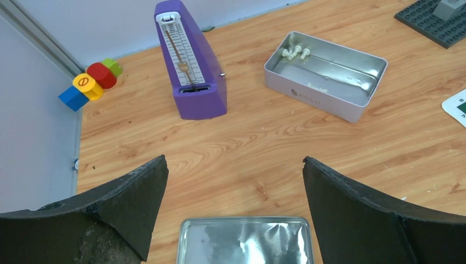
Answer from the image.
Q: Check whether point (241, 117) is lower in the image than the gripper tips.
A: no
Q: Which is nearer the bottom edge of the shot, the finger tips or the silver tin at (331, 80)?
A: the finger tips
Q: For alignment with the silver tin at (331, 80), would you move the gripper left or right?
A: right
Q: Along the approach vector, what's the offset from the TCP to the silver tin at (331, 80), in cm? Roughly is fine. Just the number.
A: 30
